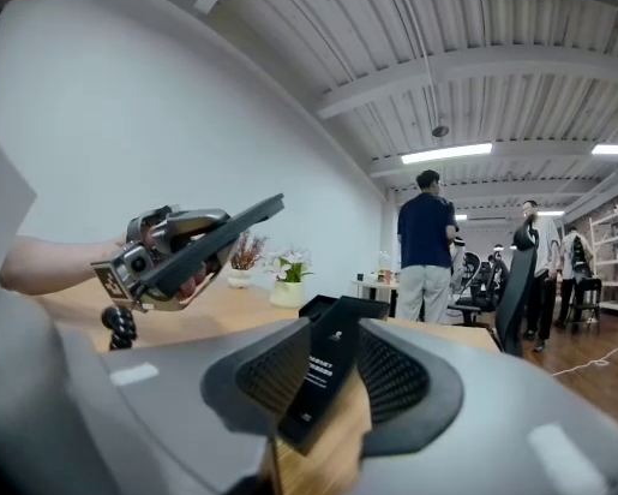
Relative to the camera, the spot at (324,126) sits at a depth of 2.1 meters.
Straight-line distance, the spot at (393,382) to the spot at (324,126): 2.6 meters.
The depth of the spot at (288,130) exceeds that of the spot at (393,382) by 1.7 meters.
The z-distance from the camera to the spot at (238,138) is 1.4 meters.
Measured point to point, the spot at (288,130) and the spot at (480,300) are 3.3 meters apart.
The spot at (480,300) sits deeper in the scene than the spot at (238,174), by 0.3 meters.
